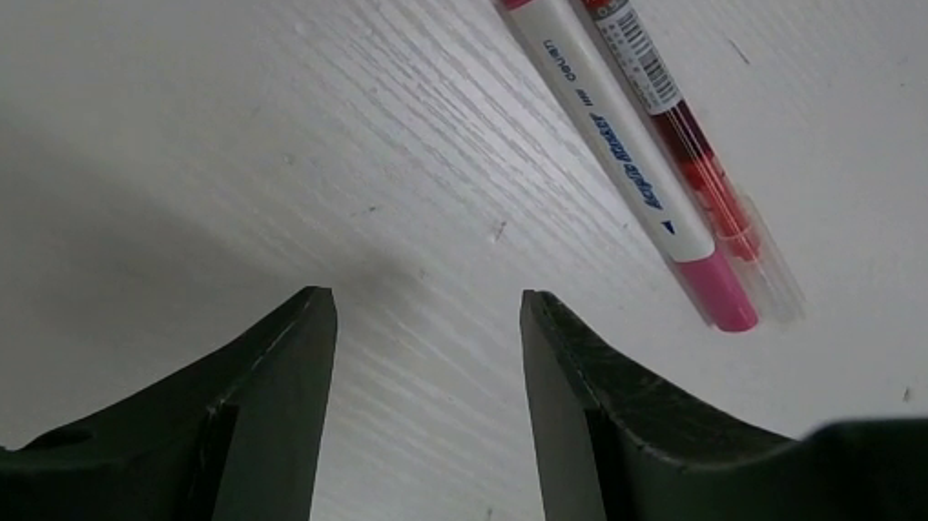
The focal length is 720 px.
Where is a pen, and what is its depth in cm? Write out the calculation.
Location: (584, 86)
Edge pixels: (602, 166), (648, 137)
Size in the image = √((648 − 602)² + (166 − 137)²) = 54 px
Physical size ≈ 1.4 cm
Distance = focal length × physical size / size in the image = 720 × 1.4 / 54 = 18.7 cm
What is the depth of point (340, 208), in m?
0.167
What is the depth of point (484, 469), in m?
0.194
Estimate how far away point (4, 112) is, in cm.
13.9
